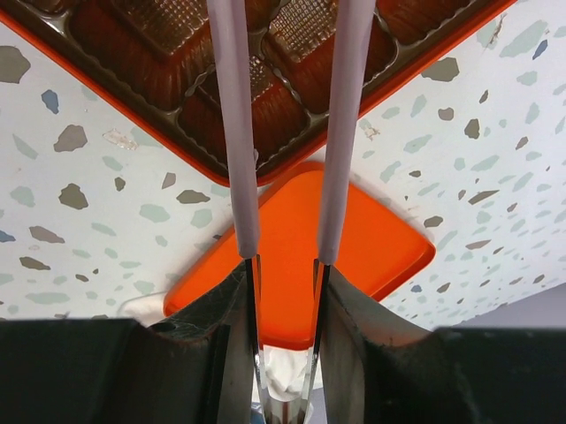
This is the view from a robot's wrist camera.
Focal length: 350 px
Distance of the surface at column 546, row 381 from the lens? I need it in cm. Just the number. 3
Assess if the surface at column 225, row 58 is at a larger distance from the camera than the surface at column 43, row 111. No.
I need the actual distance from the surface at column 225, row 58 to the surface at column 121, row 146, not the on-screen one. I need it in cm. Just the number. 14
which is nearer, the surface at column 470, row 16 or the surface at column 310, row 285 surface at column 470, row 16
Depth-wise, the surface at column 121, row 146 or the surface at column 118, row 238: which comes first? surface at column 121, row 146
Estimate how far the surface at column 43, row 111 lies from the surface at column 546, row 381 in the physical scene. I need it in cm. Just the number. 21
